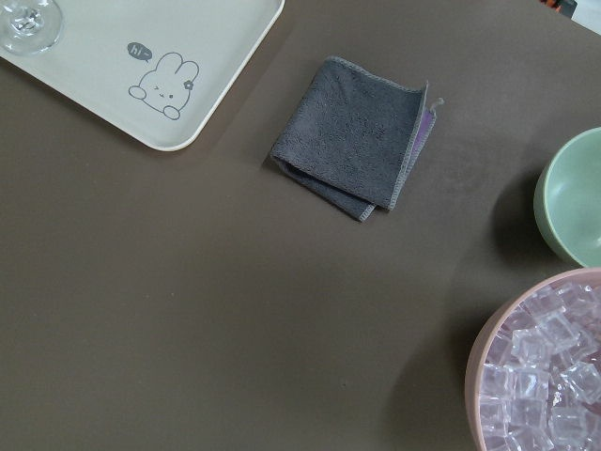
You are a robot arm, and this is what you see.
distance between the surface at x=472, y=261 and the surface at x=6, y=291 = 0.439 meters
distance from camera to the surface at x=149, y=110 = 0.433 meters
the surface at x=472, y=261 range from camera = 0.412 meters
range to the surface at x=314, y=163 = 0.415 meters
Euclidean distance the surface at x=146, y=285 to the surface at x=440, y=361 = 0.281 meters
